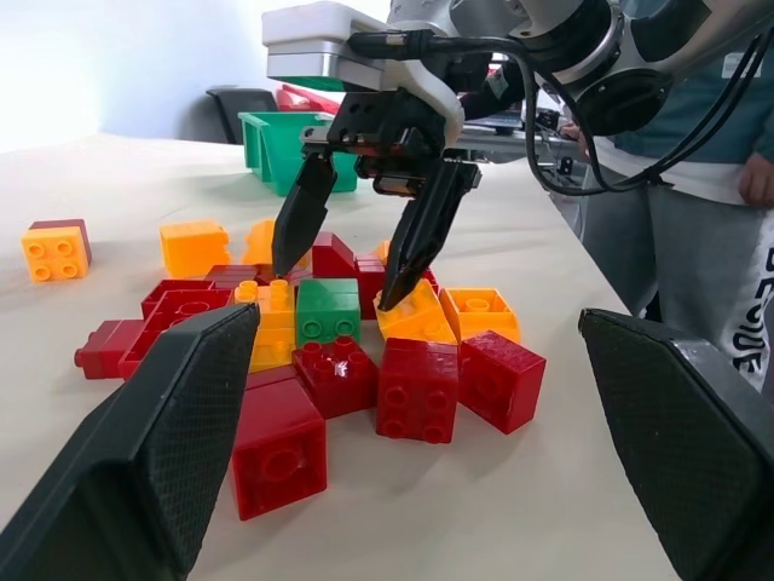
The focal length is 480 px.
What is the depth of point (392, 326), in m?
0.227
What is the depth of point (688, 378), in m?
0.067
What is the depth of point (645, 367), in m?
0.078
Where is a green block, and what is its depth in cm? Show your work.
Pixel: (329, 301)
Opposite edges: (296, 314), (359, 314)
Span in pixels = 359 - 296 = 63 px
Actual span ~ 2.8 cm
Distance = focal length * actual span / span in pixels = 480 * 2.8 / 63 = 21.3 cm
